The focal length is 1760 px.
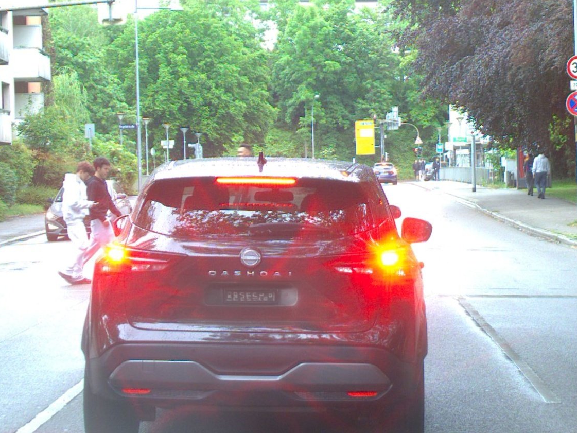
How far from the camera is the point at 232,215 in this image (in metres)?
8.91

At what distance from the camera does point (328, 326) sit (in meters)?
8.78

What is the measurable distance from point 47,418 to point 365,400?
278 centimetres

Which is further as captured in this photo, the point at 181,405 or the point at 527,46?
the point at 527,46

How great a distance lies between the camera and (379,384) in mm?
8757

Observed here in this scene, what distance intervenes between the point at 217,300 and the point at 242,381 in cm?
42

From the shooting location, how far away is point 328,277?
28.9ft

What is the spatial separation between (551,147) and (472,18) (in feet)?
41.3

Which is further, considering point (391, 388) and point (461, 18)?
point (461, 18)

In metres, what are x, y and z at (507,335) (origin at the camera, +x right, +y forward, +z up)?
(2.07, 16.57, -1.12)

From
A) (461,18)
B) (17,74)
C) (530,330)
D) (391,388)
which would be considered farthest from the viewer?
(17,74)

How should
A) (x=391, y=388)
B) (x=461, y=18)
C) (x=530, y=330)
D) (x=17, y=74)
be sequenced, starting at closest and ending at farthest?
(x=391, y=388)
(x=530, y=330)
(x=461, y=18)
(x=17, y=74)

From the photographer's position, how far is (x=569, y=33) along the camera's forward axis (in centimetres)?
4860

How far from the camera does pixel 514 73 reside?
58352 mm

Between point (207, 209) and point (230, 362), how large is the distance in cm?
77

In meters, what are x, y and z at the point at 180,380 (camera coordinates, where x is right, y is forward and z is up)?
(-0.54, 8.80, -0.81)

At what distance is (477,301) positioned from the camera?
20529mm

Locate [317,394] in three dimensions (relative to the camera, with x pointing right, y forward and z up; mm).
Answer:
(146, 8782, -879)

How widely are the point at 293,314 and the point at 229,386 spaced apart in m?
0.48

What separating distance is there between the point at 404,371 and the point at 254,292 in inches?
33.6

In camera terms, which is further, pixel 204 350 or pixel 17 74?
pixel 17 74

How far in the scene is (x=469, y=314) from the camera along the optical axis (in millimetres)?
19154

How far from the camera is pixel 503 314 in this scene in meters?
19.1
